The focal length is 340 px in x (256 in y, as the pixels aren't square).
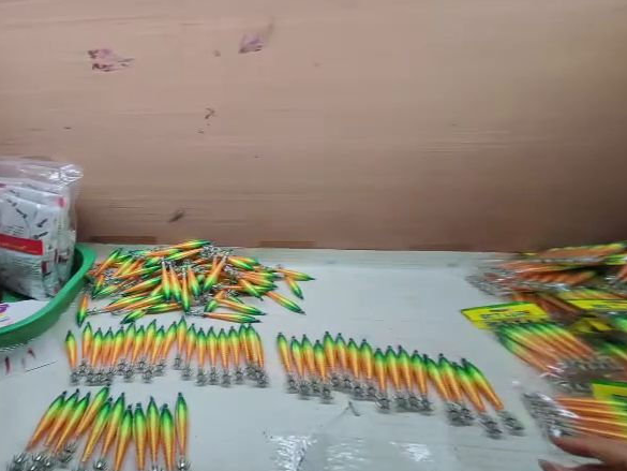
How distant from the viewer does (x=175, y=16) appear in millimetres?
347

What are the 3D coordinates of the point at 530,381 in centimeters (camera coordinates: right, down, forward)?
(23.5, 23.0, 51.4)

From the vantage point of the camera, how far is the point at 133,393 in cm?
33.8

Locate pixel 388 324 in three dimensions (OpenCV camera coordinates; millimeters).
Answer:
(98, 173, 563)

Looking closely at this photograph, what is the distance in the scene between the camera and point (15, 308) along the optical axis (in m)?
0.382

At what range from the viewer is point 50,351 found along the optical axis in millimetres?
353

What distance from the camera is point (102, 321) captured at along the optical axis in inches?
16.59

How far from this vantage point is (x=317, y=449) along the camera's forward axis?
354 millimetres

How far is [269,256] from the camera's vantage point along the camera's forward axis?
62.2 cm

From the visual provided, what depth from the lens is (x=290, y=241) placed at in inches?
24.43

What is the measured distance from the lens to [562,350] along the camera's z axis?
0.559 m

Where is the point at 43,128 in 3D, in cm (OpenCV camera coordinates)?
(-35.2, -19.9, 37.0)
